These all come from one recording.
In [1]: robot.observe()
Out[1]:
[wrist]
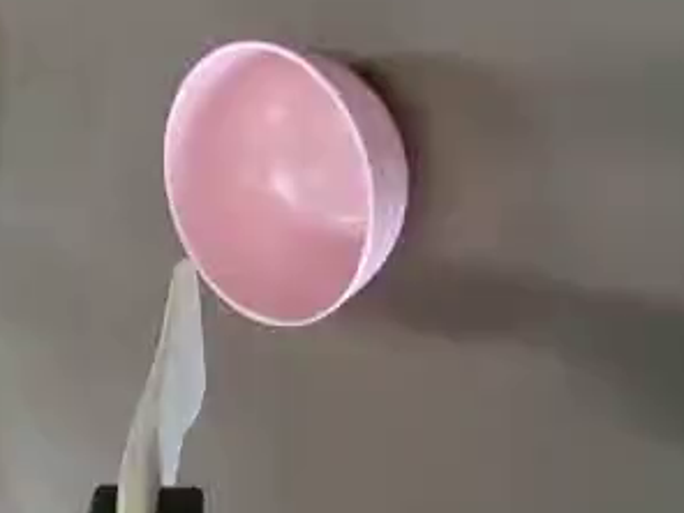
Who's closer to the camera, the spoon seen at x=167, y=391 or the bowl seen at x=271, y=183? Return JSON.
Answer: {"value": "spoon"}
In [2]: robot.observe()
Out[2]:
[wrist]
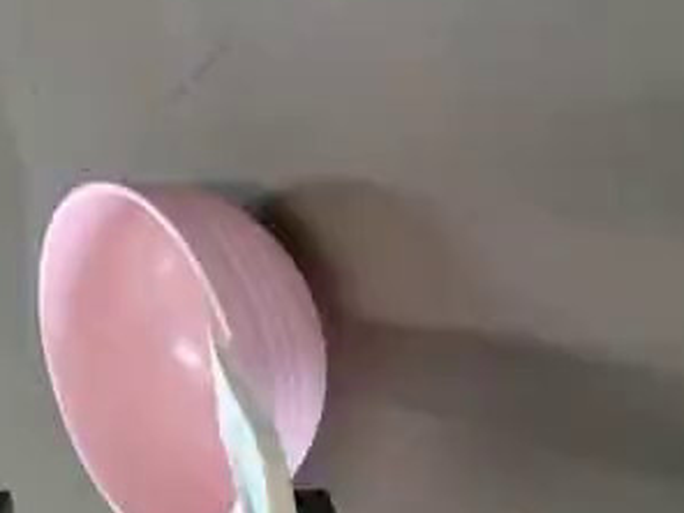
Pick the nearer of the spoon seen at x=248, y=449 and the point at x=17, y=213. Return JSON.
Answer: {"value": "spoon seen at x=248, y=449"}
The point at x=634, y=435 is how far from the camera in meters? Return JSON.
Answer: {"value_m": 0.225}
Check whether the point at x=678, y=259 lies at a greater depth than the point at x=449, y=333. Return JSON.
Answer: {"value": false}
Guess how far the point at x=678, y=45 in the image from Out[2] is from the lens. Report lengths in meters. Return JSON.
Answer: {"value_m": 0.197}
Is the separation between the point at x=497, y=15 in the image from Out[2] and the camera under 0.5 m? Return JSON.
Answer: {"value": true}
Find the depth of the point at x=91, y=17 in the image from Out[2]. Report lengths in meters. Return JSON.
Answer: {"value_m": 0.358}
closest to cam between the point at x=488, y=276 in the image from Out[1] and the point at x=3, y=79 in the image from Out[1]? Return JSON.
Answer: {"value": "point at x=488, y=276 in the image from Out[1]"}
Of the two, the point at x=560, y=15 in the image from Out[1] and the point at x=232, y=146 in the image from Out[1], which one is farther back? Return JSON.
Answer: {"value": "point at x=232, y=146 in the image from Out[1]"}
